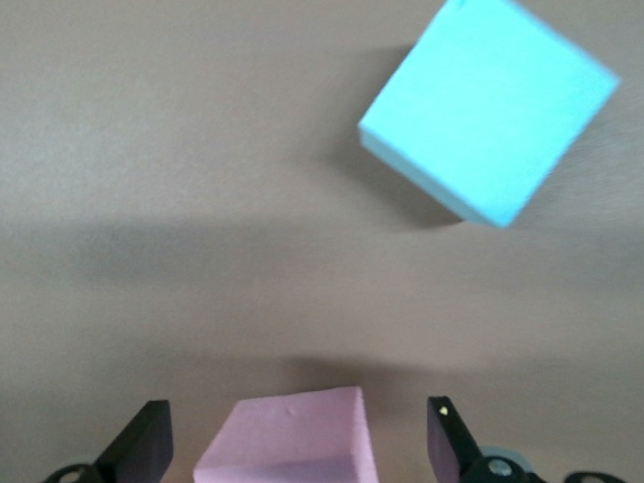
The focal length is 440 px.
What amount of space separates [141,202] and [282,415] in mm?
124

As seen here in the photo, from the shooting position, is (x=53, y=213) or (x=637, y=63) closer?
(x=637, y=63)

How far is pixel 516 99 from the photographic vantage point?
0.460ft

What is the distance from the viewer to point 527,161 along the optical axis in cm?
14.2

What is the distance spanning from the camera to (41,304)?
22.9cm

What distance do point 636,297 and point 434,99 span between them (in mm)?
141

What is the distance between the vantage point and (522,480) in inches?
3.85

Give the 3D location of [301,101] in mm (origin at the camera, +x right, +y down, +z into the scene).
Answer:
(-9, -66, 206)

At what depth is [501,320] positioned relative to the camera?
0.670 ft

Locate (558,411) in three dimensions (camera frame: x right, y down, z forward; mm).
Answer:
(114, 82, 205)

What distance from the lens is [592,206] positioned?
19.6cm

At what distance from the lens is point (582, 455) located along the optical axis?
20.5 cm

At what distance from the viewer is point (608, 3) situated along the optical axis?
0.616ft

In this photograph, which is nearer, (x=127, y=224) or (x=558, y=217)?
(x=558, y=217)

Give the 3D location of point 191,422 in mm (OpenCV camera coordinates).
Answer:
(-68, 95, 226)

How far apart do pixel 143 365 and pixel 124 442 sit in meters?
0.113

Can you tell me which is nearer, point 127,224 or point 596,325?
point 596,325

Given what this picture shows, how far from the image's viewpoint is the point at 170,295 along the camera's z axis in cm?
22.1

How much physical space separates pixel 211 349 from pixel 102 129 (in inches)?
4.85

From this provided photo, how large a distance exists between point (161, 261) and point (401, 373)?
132 mm

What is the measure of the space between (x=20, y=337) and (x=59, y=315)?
0.026m
